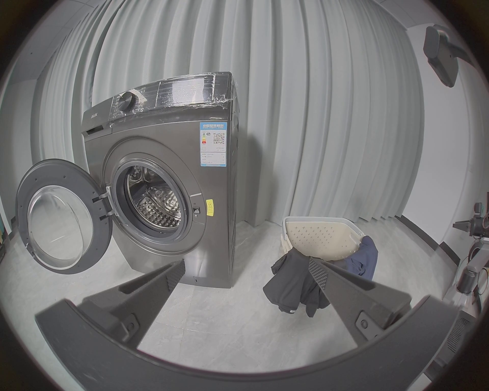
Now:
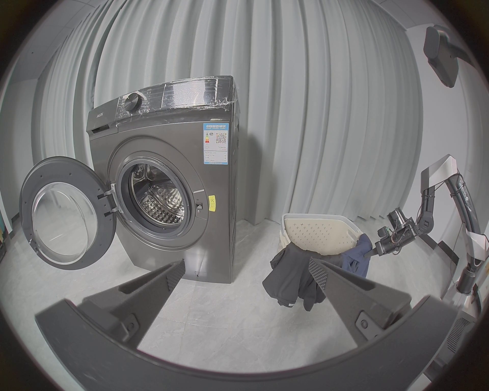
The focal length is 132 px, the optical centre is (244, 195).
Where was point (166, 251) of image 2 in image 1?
[164, 255]
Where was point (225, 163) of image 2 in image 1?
[223, 164]
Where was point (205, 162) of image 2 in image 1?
[202, 164]
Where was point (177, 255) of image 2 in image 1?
[176, 258]
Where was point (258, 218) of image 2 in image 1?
[258, 220]
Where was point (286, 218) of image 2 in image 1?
[287, 221]
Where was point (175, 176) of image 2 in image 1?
[171, 179]
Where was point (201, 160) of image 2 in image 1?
[197, 162]
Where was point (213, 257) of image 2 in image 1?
[211, 262]
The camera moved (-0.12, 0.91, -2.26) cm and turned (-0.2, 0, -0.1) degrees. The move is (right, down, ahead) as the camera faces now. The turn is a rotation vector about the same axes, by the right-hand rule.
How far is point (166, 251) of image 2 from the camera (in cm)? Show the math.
Same point in image 1: (164, 255)
Lens distortion: too large to triangulate
Depth ≈ 51.0 cm
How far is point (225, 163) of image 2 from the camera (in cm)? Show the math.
Same point in image 1: (223, 164)
Lens distortion: small
Corrected for the turn = (223, 164) rotated by (0.2, 0, 0.1) degrees = (223, 163)
Parallax in x = 223 − 225 = -2 px, too small to triangulate
Depth ≈ 35.8 cm
